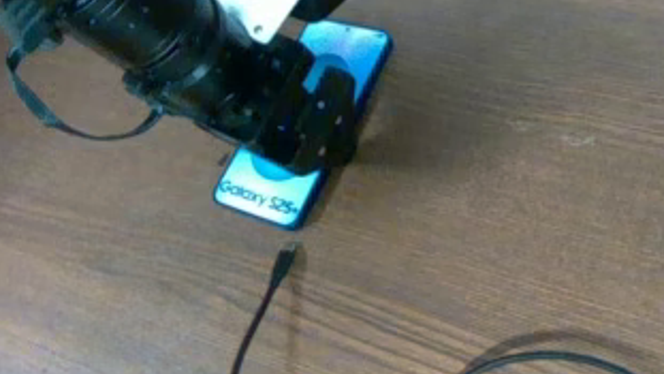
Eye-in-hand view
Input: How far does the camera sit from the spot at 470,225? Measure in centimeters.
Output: Approx. 42.4 cm
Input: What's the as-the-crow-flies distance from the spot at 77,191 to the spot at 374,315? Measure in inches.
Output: Approx. 10.7 in
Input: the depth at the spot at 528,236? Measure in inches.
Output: Approx. 15.9 in
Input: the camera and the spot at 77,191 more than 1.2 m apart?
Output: No
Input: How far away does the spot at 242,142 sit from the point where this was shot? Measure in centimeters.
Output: Approx. 40.5 cm
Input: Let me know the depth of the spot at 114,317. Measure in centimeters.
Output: Approx. 50.6 cm
